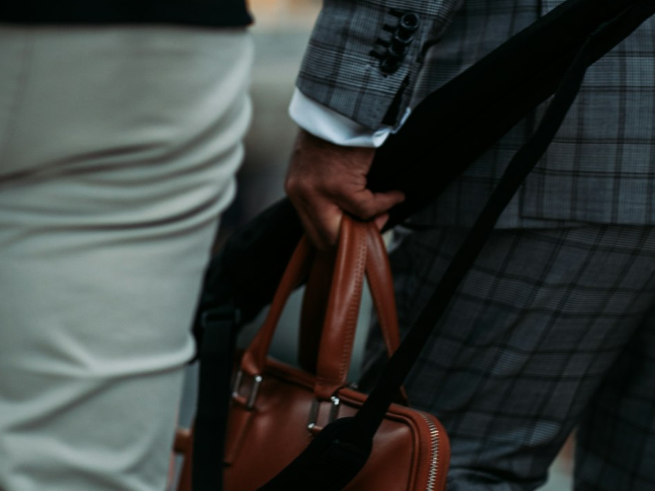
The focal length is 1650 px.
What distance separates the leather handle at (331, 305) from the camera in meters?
1.28
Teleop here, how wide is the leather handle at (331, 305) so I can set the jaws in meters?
0.11
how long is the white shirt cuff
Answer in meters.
0.08
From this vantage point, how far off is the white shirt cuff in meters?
1.30
